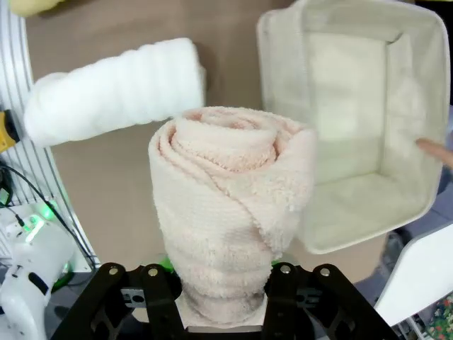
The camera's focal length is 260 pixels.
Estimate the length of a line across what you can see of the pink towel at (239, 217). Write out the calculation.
Physical span ≈ 5.5 cm
Endpoints: (157, 213), (299, 221)
Apparent span = sqrt((299 - 157)^2 + (221 - 213)^2) = 142 px
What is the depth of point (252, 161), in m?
0.09
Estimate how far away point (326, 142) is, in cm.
36.4
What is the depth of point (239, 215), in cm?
8.1
